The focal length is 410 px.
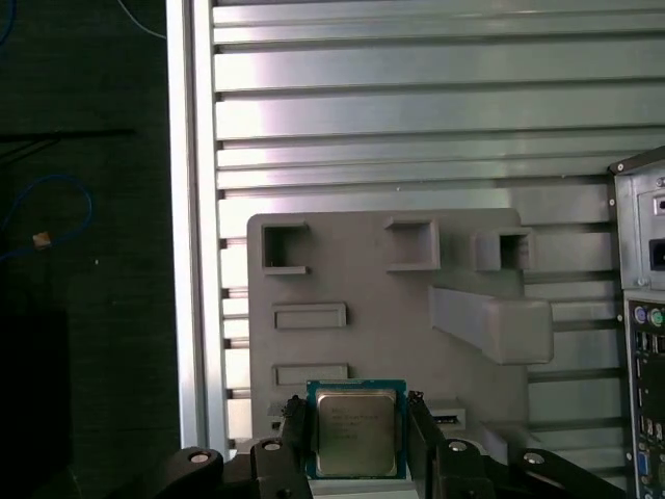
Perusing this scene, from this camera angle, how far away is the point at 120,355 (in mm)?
1157

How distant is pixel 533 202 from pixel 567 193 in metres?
0.030

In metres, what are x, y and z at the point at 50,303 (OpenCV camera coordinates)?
(-0.806, 0.138, 1.160)

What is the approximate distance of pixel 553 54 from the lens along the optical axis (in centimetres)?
33.8

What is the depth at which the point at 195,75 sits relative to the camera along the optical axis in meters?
0.337

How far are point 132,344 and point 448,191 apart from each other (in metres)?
1.101

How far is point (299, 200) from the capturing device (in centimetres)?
33.2

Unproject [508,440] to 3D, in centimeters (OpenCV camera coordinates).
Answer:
(13.1, 13.9, 30.4)

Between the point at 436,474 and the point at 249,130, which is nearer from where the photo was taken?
the point at 436,474

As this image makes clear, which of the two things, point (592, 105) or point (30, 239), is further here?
point (30, 239)

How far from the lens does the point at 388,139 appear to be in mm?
335

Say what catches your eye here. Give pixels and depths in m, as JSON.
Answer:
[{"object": "grey tray", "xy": [364, 266], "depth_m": 0.324}, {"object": "slatted table", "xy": [415, 105], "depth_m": 0.335}]

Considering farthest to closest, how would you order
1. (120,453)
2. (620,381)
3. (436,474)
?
(120,453) > (620,381) > (436,474)

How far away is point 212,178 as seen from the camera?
0.331 m

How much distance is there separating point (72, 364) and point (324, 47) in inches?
47.10

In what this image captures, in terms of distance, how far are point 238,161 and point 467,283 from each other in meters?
0.208

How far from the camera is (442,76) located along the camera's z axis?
0.336 m

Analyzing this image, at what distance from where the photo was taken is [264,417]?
0.318 m
